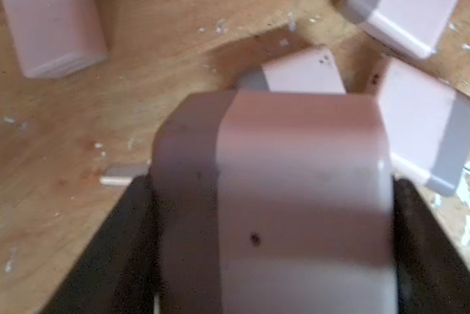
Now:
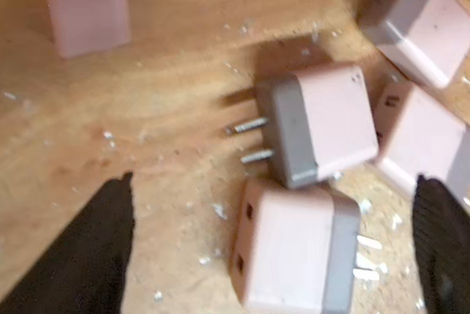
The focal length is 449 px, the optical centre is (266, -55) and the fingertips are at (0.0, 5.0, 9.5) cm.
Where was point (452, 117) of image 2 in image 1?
[439, 86]
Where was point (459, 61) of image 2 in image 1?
[442, 27]
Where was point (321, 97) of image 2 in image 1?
[288, 84]
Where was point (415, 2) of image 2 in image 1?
out of view
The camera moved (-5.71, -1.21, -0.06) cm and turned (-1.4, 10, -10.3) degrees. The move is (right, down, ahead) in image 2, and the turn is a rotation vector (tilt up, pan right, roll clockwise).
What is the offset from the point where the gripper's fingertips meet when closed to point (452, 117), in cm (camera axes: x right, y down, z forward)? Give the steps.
Match in image 1: (439, 86)
Lens distortion: small
Without the rotation = (439, 86) rotated by (1.4, -10, 10.3) degrees = (328, 88)
Parallax in x = 328 - 452 = -124 px
Pixels from centre = 328 - 266 = 62 px
Depth = (focal length × move right - pixels from centre × move ahead) / parallax = (449 × (-5.71) - 62 × (-0.06)) / (-124) = (-2563.79 - (-3.72)) / (-124) = -2560.07 / (-124) = 20.6 cm
Right of the camera ≈ 8.5 cm
Down from the camera ≈ 7.4 cm
Offset = (right, down, depth) - fingertips = (8.5, 7.4, 20.6) - (0.0, 5.0, 9.5) = (8.5, 2.4, 11.1) cm
Is that point where the fingertips would close? no
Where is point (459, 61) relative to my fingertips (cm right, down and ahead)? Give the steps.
Match in image 1: (442, 27)
Lens distortion: small
Without the rotation = (442, 27) rotated by (1.4, -10, 10.3) degrees = (341, 34)
Parallax in x = 341 - 459 = -118 px
Pixels from centre = 341 - 266 = 75 px
Depth = (focal length × move right - pixels from centre × move ahead) / parallax = (449 × (-5.71) - 75 × (-0.06)) / (-118) = (-2563.79 - (-4.5)) / (-118) = -2559.29 / (-118) = 21.7 cm
Right of the camera ≈ 9.3 cm
Down from the camera ≈ 5.3 cm
Offset = (right, down, depth) - fingertips = (9.3, 5.3, 21.7) - (0.0, 5.0, 9.5) = (9.3, 0.3, 12.2) cm
Is that point where the fingertips would close? no
